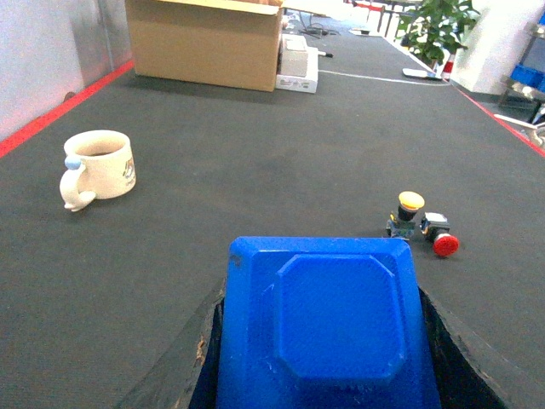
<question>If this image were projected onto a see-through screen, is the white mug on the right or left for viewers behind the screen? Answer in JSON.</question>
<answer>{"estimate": "right"}</answer>
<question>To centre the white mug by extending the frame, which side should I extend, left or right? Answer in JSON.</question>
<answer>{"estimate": "left"}</answer>
